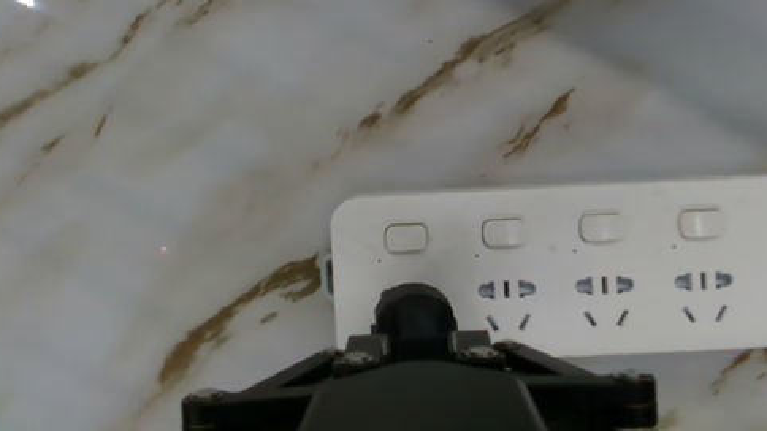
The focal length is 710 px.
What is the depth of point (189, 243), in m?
0.331
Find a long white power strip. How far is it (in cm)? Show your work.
Position in the image: (644, 266)
Edges: (570, 185), (578, 354)
Span in the image = √((578 − 570)² + (354 − 185)²) = 169 px
Real span ≈ 5.9 cm
Distance from the camera = focal length × real span ÷ span in the image = 710 × 5.9 ÷ 169 = 24.8 cm
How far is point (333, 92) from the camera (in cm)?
33.1
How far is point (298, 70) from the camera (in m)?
0.331
